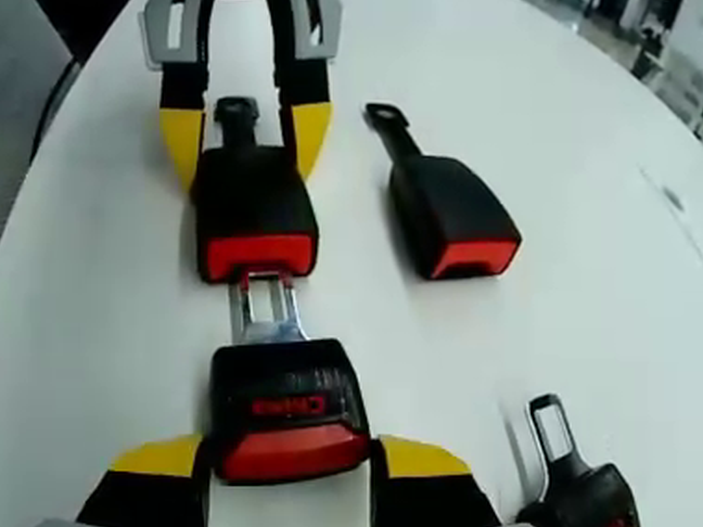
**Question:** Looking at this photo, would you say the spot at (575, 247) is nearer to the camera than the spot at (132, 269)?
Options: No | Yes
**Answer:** No

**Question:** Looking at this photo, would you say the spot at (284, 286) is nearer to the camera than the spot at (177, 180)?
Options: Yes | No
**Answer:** Yes

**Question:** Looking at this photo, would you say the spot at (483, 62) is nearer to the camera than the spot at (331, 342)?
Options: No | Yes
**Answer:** No

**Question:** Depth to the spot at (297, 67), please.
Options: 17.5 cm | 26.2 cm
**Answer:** 17.5 cm

